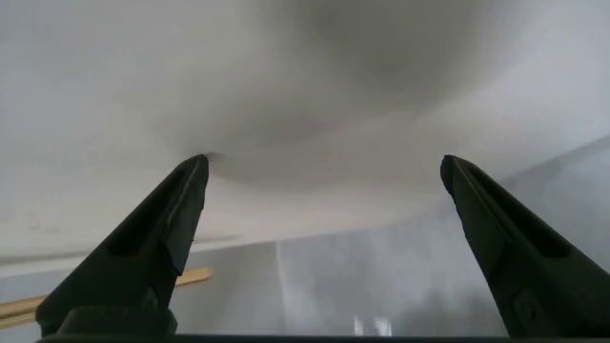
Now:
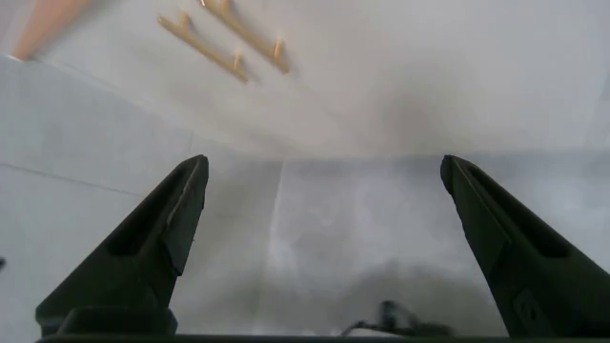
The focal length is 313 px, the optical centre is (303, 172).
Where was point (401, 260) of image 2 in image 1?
[442, 288]
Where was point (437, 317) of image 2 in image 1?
out of view
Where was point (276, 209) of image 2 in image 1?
[276, 255]
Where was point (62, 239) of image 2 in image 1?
out of view
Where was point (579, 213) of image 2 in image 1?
out of view
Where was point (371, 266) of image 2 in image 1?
[406, 301]
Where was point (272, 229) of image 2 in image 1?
[278, 280]
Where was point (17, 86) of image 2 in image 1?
out of view
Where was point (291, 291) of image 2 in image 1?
out of view
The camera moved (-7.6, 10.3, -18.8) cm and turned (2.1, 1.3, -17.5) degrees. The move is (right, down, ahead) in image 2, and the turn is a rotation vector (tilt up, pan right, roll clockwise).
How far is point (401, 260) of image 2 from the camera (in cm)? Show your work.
Same point in image 1: (442, 288)
Lens distortion: small
Corrected for the turn = (442, 288) rotated by (-2.1, -1.3, 17.5) degrees = (393, 336)
Shift in y = 336 - 260 = 76 px
Pixels from centre = 336 - 172 = 164 px
Depth = (focal length × move down - pixels from centre × move ahead) / shift = (313 × 10.3 - 164 × (-18.8)) / 76 = (3223.9 - (-3083.2)) / 76 = 6307.1 / 76 = 83.0 cm
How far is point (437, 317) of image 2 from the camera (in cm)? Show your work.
Same point in image 1: out of view, so can't triangulate
Estimated depth ≈ 73.0 cm
